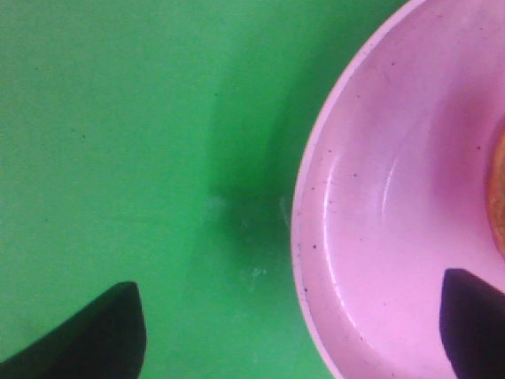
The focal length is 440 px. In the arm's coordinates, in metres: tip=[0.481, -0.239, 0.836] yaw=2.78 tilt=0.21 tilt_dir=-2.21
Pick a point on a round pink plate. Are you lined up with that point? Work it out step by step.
Round pink plate: at (381, 217)
Going straight down, the gripper lands at: (271, 236)
Gap right in the picture ≈ 0.046 m
Gap up in the picture ≈ 0.009 m
Picture right, in the arm's axes = (cos(yaw), sin(yaw)) = (cos(2.78), sin(2.78)) = (-0.935, 0.354)
Picture up, in the arm's axes = (-sin(yaw), cos(yaw)) = (-0.354, -0.935)
Move = gap right × picture right + gap up × picture up = 0.046 × (-0.935, 0.354) + 0.009 × (-0.354, -0.935) = (-0.046, 0.008) m
Target = tip + move = (0.481, -0.239) + (-0.046, 0.008) = (0.435, -0.231) m
Distance to move = √((-0.046)² + 0.008²) = 0.047 m
Lined up (within 0.02 m)? 0.047 ≥ 0.02, so no
